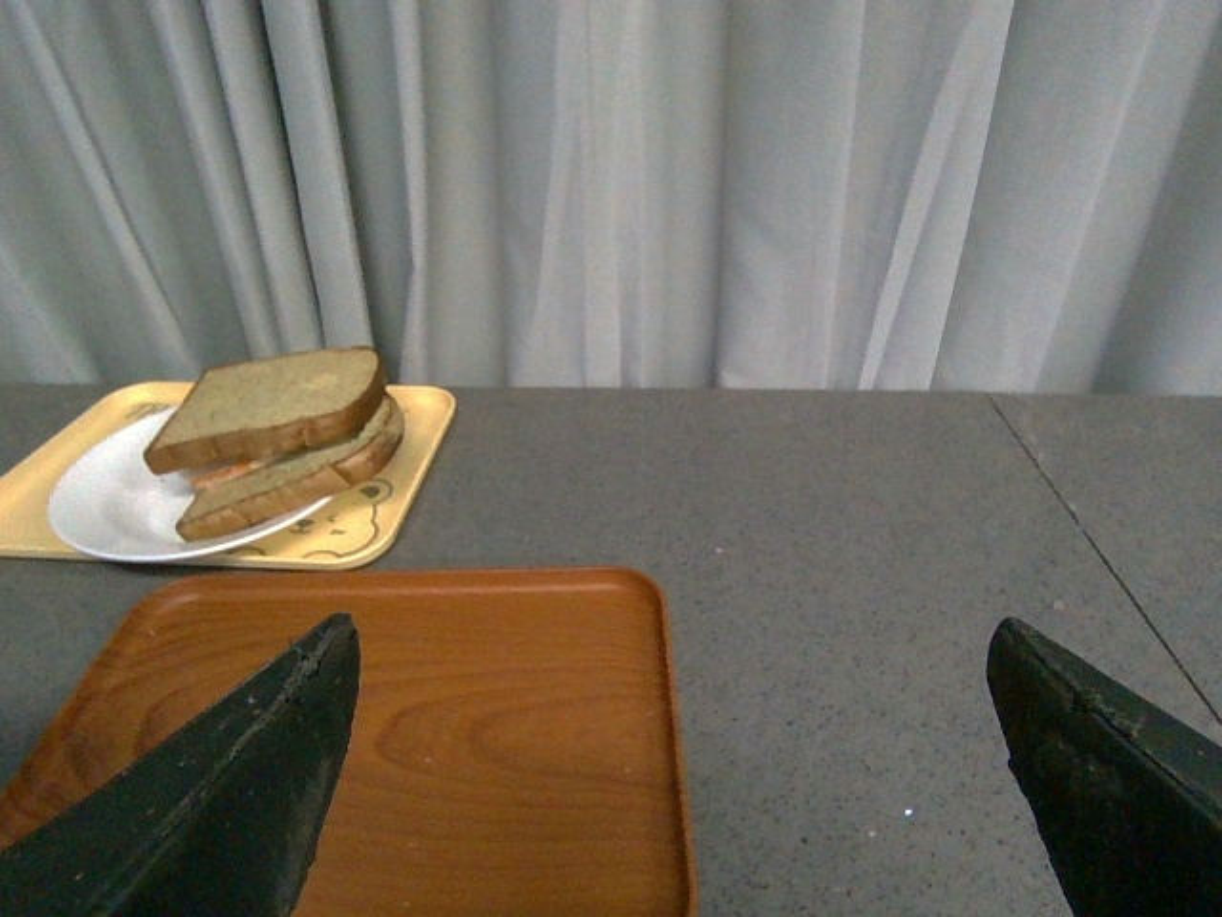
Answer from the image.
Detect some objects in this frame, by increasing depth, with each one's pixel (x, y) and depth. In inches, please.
brown wooden tray: [516, 749], 14.3 in
sandwich: [258, 442], 18.8 in
yellow tray: [358, 526], 20.2 in
white plate: [109, 505], 20.5 in
gray curtain: [1022, 195], 21.7 in

